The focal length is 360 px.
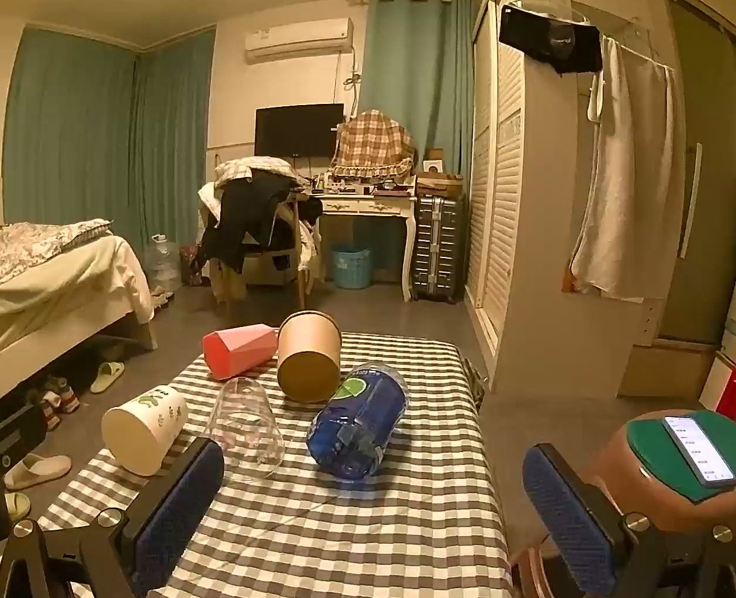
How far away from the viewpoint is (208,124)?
279.1 centimetres

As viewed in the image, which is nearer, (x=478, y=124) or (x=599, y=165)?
(x=599, y=165)

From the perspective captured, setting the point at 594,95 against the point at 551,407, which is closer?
the point at 594,95

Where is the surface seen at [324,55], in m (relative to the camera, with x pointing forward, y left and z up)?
(2.453, 0.360, 2.015)

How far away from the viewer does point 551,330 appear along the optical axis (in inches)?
48.88

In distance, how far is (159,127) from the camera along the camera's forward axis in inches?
113.10

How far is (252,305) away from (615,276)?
204.6 centimetres

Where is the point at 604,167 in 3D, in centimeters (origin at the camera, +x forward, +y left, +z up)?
(101.6, -82.3, 48.9)

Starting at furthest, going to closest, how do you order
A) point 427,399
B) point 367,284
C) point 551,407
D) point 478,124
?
point 367,284 > point 478,124 > point 551,407 > point 427,399

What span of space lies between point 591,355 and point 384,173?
182.3 centimetres

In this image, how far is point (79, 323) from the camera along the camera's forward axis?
1115 millimetres

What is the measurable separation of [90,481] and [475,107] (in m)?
2.883

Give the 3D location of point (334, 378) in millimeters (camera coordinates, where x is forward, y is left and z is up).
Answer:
(400, 38, -90)

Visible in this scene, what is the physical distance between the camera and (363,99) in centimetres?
252.7

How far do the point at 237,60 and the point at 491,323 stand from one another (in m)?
3.007

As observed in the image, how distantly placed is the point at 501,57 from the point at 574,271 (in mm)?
1278

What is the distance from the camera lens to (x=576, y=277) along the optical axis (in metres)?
1.151

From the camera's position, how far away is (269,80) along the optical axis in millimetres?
2580

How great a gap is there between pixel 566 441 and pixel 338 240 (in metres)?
2.212

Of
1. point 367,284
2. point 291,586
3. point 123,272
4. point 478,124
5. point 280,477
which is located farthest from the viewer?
point 367,284

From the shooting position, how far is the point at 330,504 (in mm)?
258

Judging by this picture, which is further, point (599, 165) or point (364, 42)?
point (364, 42)

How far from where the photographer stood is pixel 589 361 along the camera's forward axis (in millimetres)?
1252
